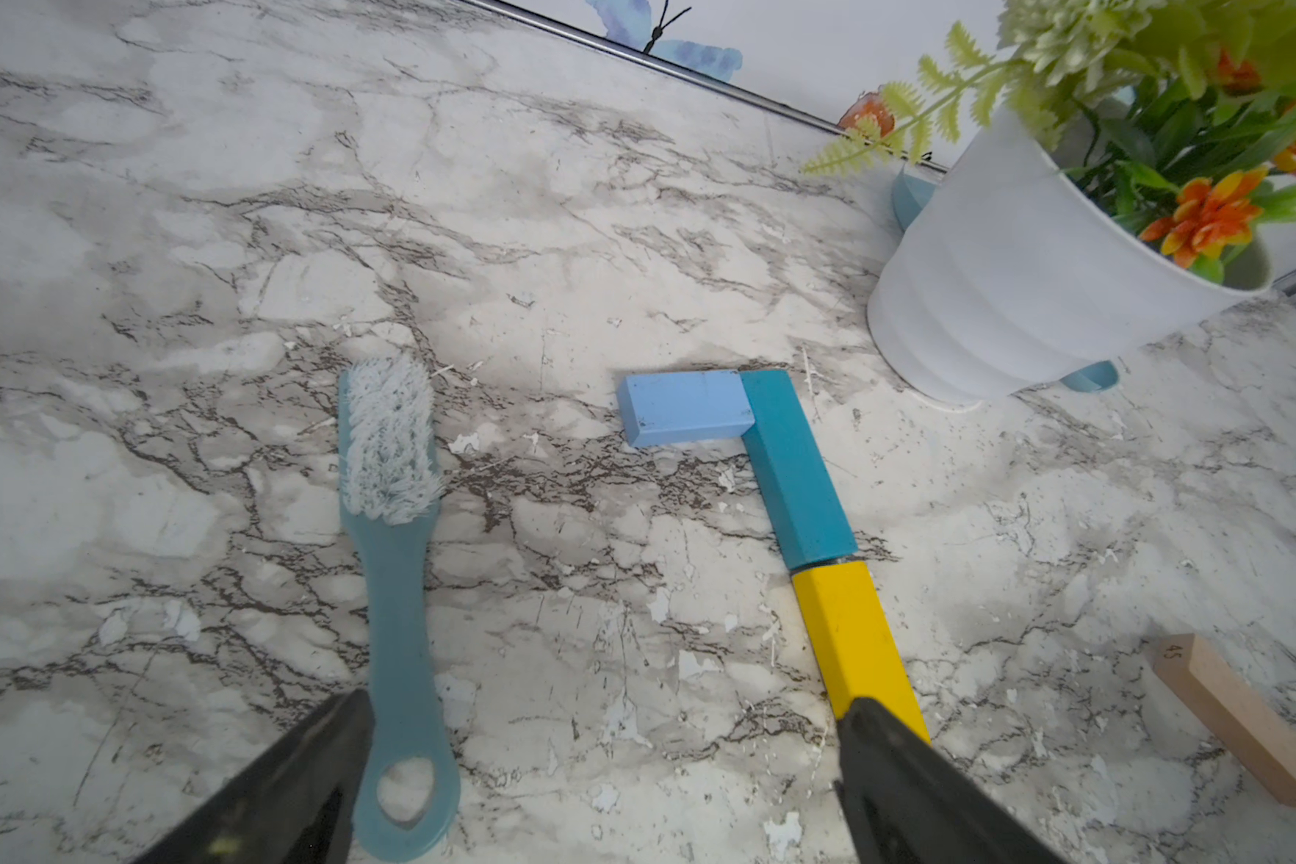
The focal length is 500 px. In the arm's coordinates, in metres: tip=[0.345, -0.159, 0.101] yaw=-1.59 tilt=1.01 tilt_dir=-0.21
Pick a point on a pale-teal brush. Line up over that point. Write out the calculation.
Pale-teal brush: pixel (393, 519)
Where the gripper would land: (523, 723)
Offset right in the picture: about -0.053 m
Offset up in the picture: about 0.060 m
Picture right, in the arm's axes = (cos(yaw), sin(yaw)) = (cos(-1.59), sin(-1.59)) = (-0.019, -1.000)
Picture up, in the arm's axes = (-sin(yaw), cos(yaw)) = (1.000, -0.019)
Move = offset right * picture right + offset up * picture up = -0.053 * (-0.019, -1.000) + 0.060 * (1.000, -0.019) = (0.061, 0.052) m
New position = tip + move = (0.345, -0.159) + (0.061, 0.052) = (0.406, -0.107) m
Length of the move = sqrt(0.061^2 + 0.052^2) = 0.080 m
Lined up before moving (within 0.02 m)? 0.080 >= 0.02, so no
